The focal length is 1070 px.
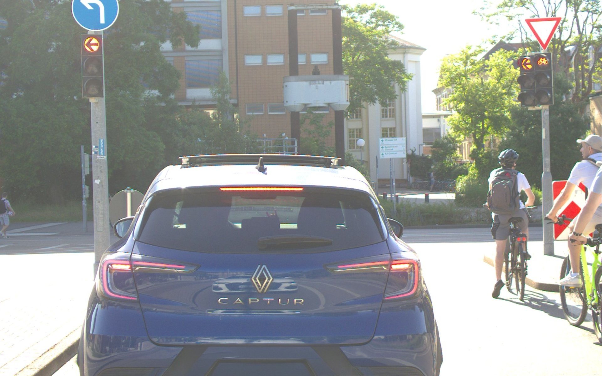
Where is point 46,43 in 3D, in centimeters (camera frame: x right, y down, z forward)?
(-1180, -652, 5013)

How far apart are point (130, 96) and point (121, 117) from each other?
1147 mm

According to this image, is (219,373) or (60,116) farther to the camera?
(60,116)

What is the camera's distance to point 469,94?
7705 centimetres

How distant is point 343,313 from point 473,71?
74.8m

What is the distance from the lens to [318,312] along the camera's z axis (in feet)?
16.0

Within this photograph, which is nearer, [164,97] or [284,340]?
[284,340]

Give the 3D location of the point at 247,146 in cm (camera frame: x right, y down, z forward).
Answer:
(-197, -142, 4103)

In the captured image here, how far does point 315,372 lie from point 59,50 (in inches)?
1878

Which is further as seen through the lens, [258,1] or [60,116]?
[258,1]

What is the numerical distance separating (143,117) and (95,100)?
2497mm

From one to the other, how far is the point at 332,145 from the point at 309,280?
194ft

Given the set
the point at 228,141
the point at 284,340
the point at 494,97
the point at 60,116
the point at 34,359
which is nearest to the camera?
the point at 284,340

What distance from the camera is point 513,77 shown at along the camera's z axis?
7976cm

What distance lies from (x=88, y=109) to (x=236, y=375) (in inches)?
1906

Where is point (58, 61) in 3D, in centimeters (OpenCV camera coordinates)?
(-1136, -579, 5084)

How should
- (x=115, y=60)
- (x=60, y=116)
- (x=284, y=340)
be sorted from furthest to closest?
(x=115, y=60), (x=60, y=116), (x=284, y=340)

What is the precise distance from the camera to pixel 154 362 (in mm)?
4833

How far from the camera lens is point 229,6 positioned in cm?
7952

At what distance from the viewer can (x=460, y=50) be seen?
256ft

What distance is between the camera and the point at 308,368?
193 inches

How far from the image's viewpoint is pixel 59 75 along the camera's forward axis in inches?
2105

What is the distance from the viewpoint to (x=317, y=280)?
15.8 feet
